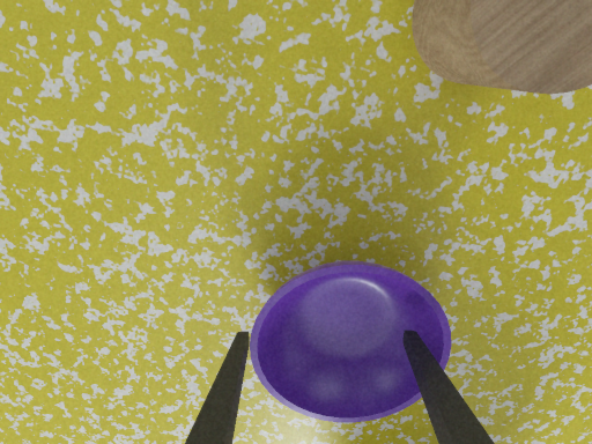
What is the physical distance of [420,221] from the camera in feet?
0.505

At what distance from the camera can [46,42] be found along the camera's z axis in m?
0.130

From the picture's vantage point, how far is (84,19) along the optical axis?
12.7 cm

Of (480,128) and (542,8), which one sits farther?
(480,128)

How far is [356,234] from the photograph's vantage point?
157 mm

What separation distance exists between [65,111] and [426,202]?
145 mm

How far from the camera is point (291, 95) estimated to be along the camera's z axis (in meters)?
0.136

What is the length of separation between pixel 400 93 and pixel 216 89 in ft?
0.220

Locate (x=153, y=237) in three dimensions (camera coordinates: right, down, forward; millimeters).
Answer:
(-62, 7, 160)

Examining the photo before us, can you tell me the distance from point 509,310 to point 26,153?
0.217 m

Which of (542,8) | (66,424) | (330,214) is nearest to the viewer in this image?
(542,8)

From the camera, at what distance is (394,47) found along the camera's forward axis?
12.9cm

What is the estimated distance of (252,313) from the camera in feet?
0.572

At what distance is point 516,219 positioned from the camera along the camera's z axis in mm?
153

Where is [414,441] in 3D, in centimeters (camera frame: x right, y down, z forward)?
(6.6, 12.2, 20.6)

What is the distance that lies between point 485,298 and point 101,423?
213 millimetres
